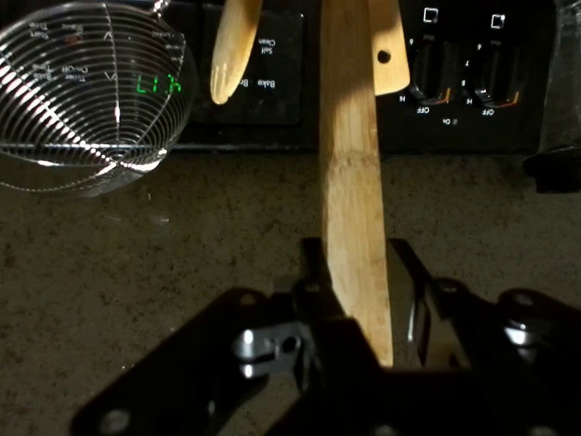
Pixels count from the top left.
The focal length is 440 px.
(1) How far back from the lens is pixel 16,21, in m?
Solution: 0.307 m.
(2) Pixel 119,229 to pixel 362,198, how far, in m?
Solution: 0.328 m.
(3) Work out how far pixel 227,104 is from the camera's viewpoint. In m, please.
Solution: 0.365 m.
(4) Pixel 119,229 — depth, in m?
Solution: 0.435 m.
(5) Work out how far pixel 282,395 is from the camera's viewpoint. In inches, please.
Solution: 18.9 in.
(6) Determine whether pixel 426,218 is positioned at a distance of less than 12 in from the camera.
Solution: Nope.
